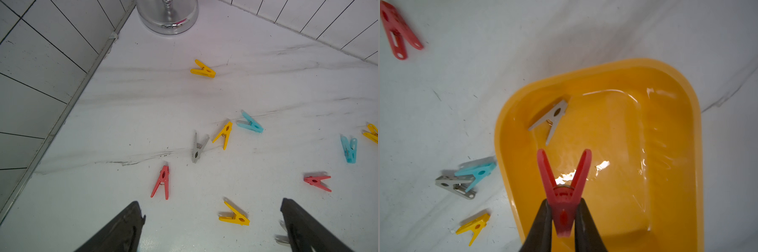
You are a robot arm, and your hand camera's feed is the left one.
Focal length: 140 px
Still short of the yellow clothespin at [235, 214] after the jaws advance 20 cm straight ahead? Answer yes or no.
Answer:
no
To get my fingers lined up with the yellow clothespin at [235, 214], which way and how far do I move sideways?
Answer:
right 5.3 cm
